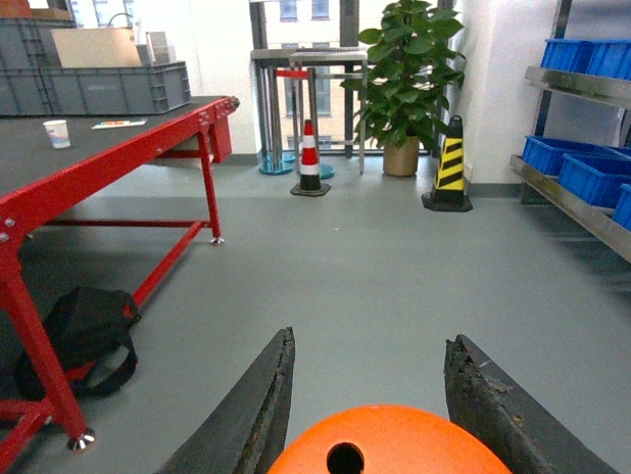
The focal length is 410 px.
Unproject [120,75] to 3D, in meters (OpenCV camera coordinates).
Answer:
(-0.934, -0.777, 1.984)

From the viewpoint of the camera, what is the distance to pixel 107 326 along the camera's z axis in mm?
1356

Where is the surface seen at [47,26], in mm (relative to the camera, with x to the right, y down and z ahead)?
(-1318, -1039, 2044)

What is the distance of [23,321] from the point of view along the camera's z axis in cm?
101.4

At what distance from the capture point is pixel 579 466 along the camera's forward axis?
0.224ft

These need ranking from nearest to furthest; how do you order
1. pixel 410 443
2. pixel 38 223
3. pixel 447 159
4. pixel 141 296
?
pixel 410 443, pixel 38 223, pixel 141 296, pixel 447 159

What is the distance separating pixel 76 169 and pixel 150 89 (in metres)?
0.941

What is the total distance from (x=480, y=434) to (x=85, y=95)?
241.3 centimetres

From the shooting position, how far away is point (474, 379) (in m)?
0.073

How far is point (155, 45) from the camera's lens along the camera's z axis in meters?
2.014

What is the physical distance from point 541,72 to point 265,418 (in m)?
2.932

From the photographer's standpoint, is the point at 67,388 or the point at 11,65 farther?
the point at 11,65

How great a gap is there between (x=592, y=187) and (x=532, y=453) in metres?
2.340

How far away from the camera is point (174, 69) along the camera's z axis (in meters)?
2.158

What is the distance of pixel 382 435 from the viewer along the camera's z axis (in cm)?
6.6

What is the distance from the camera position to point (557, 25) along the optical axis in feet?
8.071

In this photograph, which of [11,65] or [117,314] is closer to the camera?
[117,314]

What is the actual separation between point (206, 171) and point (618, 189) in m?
2.068

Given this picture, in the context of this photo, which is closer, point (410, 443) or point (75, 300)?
point (410, 443)

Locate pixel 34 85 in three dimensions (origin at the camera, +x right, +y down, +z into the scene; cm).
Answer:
(-139.5, -75.3, 205.2)

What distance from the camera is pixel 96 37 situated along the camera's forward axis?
1958 millimetres

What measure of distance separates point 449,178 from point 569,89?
0.886 m

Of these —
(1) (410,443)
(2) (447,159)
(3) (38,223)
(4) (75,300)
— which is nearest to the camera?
(1) (410,443)
